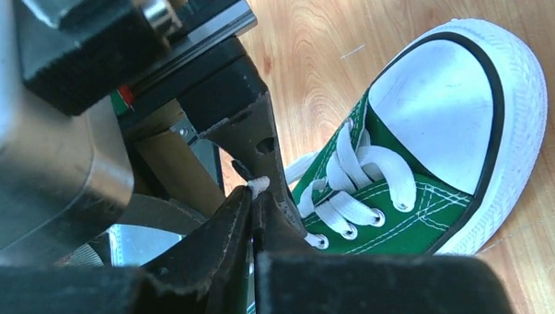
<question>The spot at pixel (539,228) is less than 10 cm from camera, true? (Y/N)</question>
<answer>N.</answer>
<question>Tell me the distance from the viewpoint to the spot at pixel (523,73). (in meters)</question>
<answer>About 0.148 m.</answer>
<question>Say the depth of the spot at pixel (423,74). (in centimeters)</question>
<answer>About 16.8 cm.</answer>
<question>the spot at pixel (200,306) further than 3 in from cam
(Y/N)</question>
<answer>N.</answer>
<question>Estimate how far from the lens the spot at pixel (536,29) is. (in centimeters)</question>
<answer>About 17.1 cm.</answer>
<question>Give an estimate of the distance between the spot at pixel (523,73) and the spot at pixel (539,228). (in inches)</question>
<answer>About 2.7 in.</answer>
